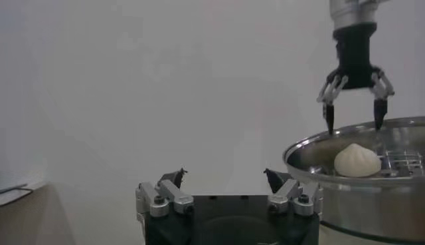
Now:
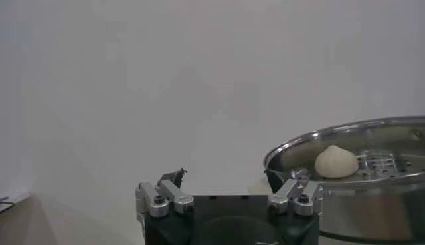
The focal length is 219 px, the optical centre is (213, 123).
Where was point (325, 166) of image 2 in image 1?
[345, 165]
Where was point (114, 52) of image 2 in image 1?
[132, 44]
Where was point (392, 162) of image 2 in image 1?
[419, 163]
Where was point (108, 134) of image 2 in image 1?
[124, 126]
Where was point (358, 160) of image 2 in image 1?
[380, 159]
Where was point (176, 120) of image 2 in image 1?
[192, 114]
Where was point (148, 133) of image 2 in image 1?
[163, 126]
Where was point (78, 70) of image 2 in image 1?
[96, 61]
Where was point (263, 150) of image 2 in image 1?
[279, 147]
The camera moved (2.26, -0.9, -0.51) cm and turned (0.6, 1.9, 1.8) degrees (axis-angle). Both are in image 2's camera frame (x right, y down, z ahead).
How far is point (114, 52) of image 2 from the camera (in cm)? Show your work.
Match in image 1: (132, 44)
Lens distortion: small
Without the rotation = (132, 44) rotated by (-0.6, -1.9, -1.8) degrees = (122, 48)
Disparity in x = 122 − 114 = 8 px, too small to triangulate
Depth by eye ≈ 58.2 cm
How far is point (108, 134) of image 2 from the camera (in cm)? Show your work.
Match in image 1: (124, 126)
Lens distortion: small
Without the rotation = (124, 126) rotated by (-0.6, -1.9, -1.8) degrees = (116, 131)
Disparity in x = 116 − 108 = 8 px, too small to triangulate
Depth by eye ≈ 61.0 cm
